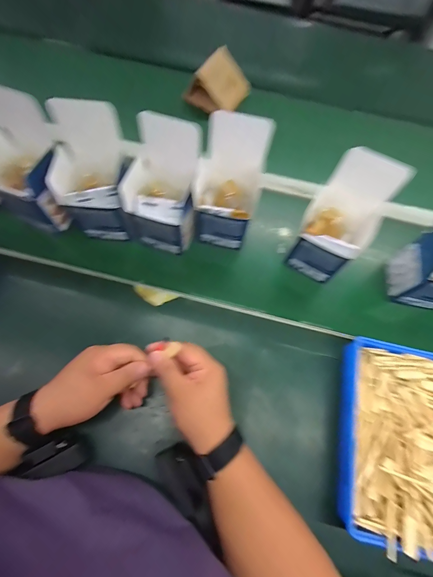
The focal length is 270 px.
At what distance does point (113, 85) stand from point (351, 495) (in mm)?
1468

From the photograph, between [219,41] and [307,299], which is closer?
[307,299]

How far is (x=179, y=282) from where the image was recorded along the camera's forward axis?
1.662ft

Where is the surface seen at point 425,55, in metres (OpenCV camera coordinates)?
(0.499, -0.557, 0.649)

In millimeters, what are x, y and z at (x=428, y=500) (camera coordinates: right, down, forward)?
(249, 250, 320)

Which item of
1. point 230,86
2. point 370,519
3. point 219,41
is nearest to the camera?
point 370,519

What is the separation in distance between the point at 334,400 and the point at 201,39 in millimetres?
1158

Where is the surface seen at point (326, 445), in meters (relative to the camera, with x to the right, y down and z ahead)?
(0.152, 0.216, 0.374)

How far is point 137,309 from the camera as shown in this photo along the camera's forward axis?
1.447 ft

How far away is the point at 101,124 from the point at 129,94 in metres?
1.046

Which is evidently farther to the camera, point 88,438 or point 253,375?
point 253,375

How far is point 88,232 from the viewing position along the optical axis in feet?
1.499

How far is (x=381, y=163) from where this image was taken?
0.342 meters

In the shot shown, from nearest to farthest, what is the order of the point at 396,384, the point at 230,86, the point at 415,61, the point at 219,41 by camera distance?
the point at 396,384
the point at 230,86
the point at 415,61
the point at 219,41

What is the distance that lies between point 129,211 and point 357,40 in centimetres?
75.7

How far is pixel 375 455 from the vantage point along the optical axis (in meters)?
0.342

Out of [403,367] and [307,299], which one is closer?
[403,367]

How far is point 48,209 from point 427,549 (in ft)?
2.132

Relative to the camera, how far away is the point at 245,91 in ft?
2.026

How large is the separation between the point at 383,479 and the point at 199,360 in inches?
10.39

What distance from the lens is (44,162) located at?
0.372 m

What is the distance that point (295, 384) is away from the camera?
1.297 feet

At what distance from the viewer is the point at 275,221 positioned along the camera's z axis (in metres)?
0.508
